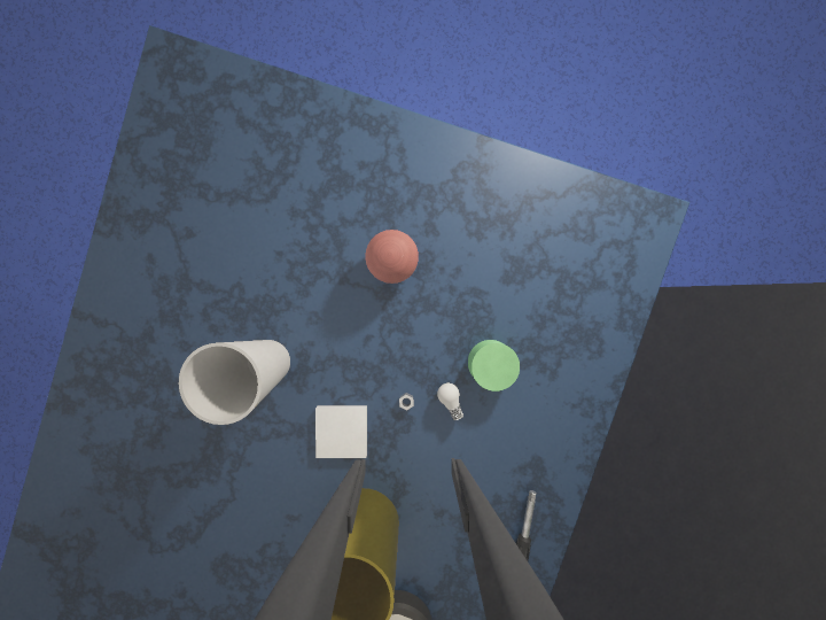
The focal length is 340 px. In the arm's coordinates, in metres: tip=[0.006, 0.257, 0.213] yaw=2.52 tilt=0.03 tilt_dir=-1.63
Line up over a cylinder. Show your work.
Cylinder: pixel (493, 365)
Going straight down, the gripper lands at: (412, 343)
Gap right in the image ≈ 0.088 m
Gap up in the image ≈ -0.020 m
Image right, in the arm's axes = (cos(yaw), sin(yaw)) = (cos(2.52), sin(2.52)) = (-0.813, 0.582)
Image up, in the arm's axes = (-sin(yaw), cos(yaw)) = (-0.582, -0.813)
Move = gap right × image right + gap up × image up = 0.088 × (-0.813, 0.582) + (-0.020) × (-0.582, -0.813) = (-0.060, 0.067) m
Goal = tip + move = (0.006, 0.257) + (-0.060, 0.067) = (-0.054, 0.324) m
Length of the move = √((-0.060)² + 0.067²) = 0.090 m
Lined up to begin with (within 0.02 m)? 0.090 ≥ 0.02, so no
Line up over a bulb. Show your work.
Bulb: pixel (450, 400)
Going straight down, the gripper lands at: (412, 343)
Gap right in the image ≈ 0.041 m
Gap up in the image ≈ -0.059 m
Image right, in the arm's axes = (cos(yaw), sin(yaw)) = (cos(2.52), sin(2.52)) = (-0.813, 0.582)
Image up, in the arm's axes = (-sin(yaw), cos(yaw)) = (-0.582, -0.813)
Move = gap right × image right + gap up × image up = 0.041 × (-0.813, 0.582) + (-0.059) × (-0.582, -0.813) = (0.001, 0.072) m
Goal = tip + move = (0.006, 0.257) + (0.001, 0.072) = (0.007, 0.329) m
Length of the move = √(0.001² + 0.072²) = 0.072 m
Lined up to begin with (within 0.02 m)? 0.072 ≥ 0.02, so no
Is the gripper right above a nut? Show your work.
Nut: pixel (406, 405)
Going straight down, the gripper lands at: (412, 343)
Gap right in the image ≈ -0.008 m
Gap up in the image ≈ -0.072 m
Image right, in the arm's axes = (cos(yaw), sin(yaw)) = (cos(2.52), sin(2.52)) = (-0.813, 0.582)
Image up, in the arm's axes = (-sin(yaw), cos(yaw)) = (-0.582, -0.813)
Move = gap right × image right + gap up × image up = -0.008 × (-0.813, 0.582) + (-0.072) × (-0.582, -0.813) = (0.048, 0.054) m
Goal = tip + move = (0.006, 0.257) + (0.048, 0.054) = (0.054, 0.311) m
Length of the move = √(0.048² + 0.054²) = 0.072 m
Lined up (within 0.02 m)? 0.072 ≥ 0.02, so no
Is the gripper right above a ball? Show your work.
Ball: pixel (391, 256)
Going straight down, the gripper lands at: (412, 343)
Gap right in the image ≈ -0.021 m
Gap up in the image ≈ 0.096 m
Image right, in the arm's axes = (cos(yaw), sin(yaw)) = (cos(2.52), sin(2.52)) = (-0.813, 0.582)
Image up, in the arm's axes = (-sin(yaw), cos(yaw)) = (-0.582, -0.813)
Move = gap right × image right + gap up × image up = -0.021 × (-0.813, 0.582) + 0.096 × (-0.582, -0.813) = (-0.039, -0.090) m
Goal = tip + move = (0.006, 0.257) + (-0.039, -0.090) = (-0.033, 0.167) m
Length of the move = √((-0.039)² + (-0.090)²) = 0.098 m
Lined up (within 0.02 m)? 0.098 ≥ 0.02, so no
